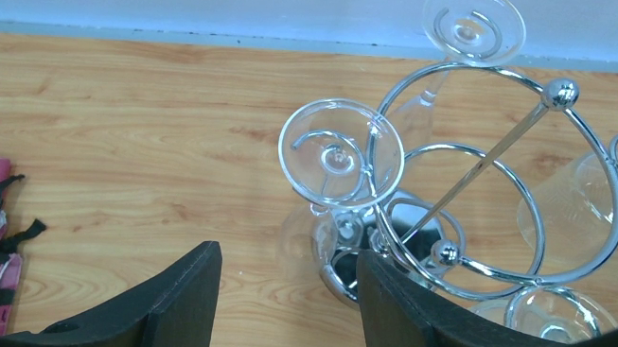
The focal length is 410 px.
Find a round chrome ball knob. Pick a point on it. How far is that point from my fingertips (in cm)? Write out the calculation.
Where the fingertips would meet: at (287, 256), depth ≈ 14.9 cm
Round chrome ball knob: at (561, 92), depth ≈ 16.6 cm
Ahead = object depth − fingertip depth = 16.6 − 14.9 = 1.7 cm
Right of the fingertips ≈ 11.3 cm
Down from the fingertips ≈ -6.5 cm
Straight-line distance = √(ahead² + right² + down²) = √(1.7² + 11.3² + (-6.5)²) = 13.1 cm
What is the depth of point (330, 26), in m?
0.56
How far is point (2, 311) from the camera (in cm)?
39.5
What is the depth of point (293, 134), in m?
0.22
